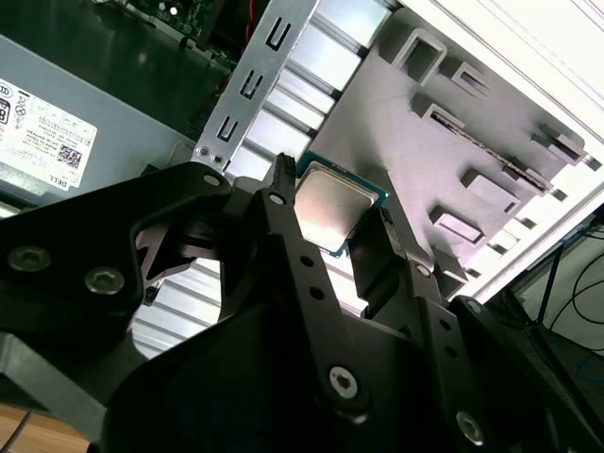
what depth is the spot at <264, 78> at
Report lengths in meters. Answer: about 0.150 m
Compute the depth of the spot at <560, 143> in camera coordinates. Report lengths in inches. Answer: about 12.3 in
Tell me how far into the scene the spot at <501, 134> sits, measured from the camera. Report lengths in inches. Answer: about 13.1 in
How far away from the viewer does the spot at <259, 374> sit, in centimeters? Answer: about 6.6 cm
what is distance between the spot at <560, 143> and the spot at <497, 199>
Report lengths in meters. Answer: about 0.069 m
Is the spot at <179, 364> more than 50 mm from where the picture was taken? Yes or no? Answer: yes
